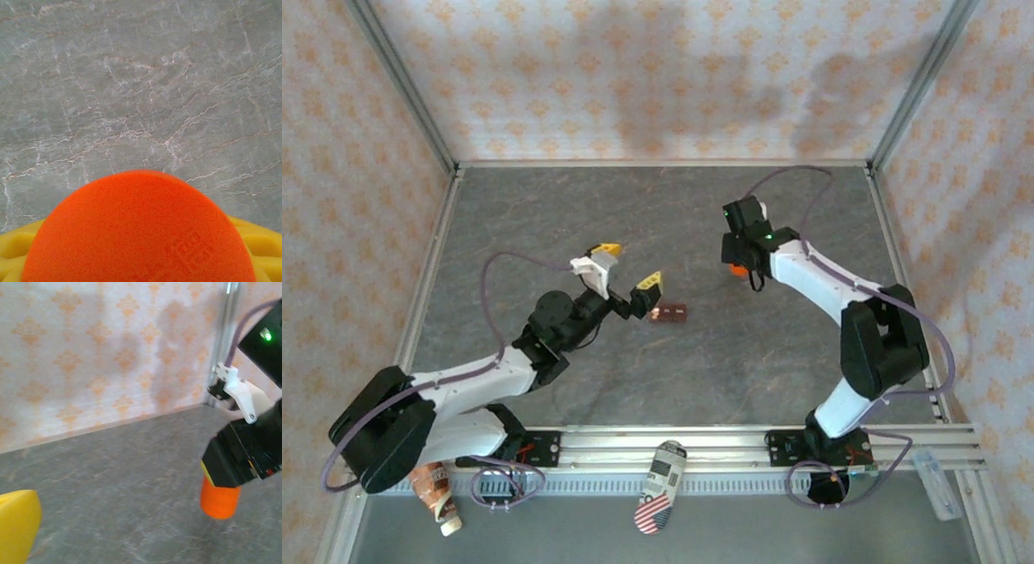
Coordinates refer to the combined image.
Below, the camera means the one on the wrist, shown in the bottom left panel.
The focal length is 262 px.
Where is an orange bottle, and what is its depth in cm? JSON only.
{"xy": [220, 496], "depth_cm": 34.2}
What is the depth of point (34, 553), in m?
0.322
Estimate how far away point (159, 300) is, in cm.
66.3
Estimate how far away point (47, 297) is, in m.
0.497
